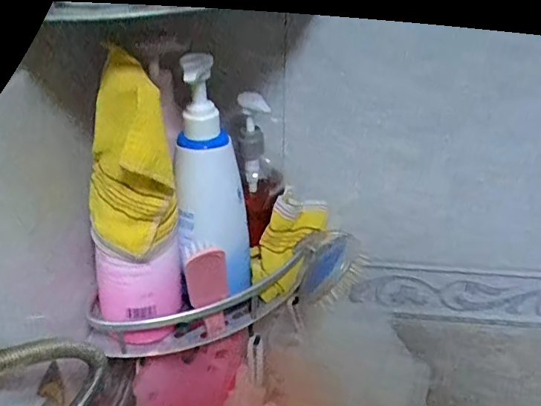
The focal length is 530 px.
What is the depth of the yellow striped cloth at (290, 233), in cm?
50.5
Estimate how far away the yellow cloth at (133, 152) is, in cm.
38.6
